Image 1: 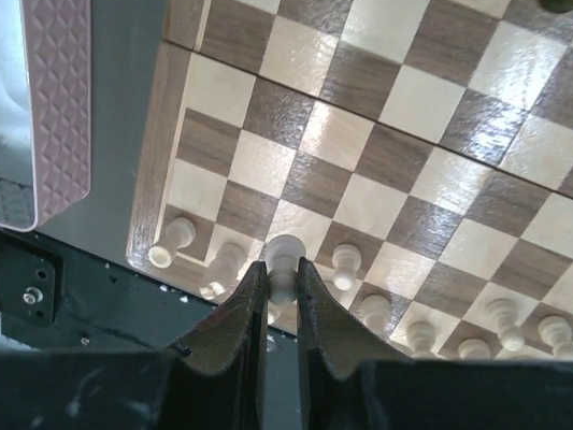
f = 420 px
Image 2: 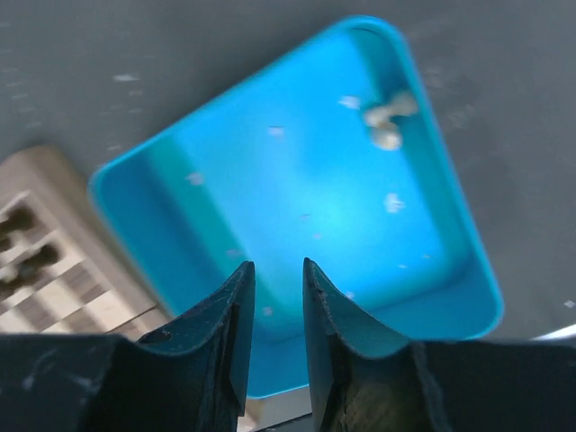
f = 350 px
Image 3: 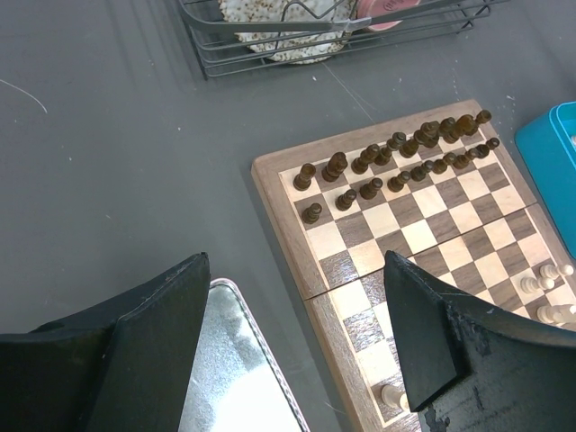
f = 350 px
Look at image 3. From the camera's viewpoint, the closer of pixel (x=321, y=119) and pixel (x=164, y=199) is pixel (x=164, y=199).
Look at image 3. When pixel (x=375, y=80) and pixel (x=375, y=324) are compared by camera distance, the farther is pixel (x=375, y=80).
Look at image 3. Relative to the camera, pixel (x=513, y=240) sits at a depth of 370 mm.
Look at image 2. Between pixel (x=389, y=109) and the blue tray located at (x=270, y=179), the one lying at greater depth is the blue tray located at (x=270, y=179).
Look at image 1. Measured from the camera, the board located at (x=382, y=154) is 207 mm away.
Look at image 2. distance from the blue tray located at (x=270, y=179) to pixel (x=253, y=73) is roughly 68 mm
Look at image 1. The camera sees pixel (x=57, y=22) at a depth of 208 mm.
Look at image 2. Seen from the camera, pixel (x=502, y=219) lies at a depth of 231 mm.
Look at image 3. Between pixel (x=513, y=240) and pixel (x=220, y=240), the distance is 305 mm.
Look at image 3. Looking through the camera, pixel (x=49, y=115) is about 338 mm away.
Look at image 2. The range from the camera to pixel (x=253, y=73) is 218 mm.
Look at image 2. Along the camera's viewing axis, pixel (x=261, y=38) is 210 mm out.
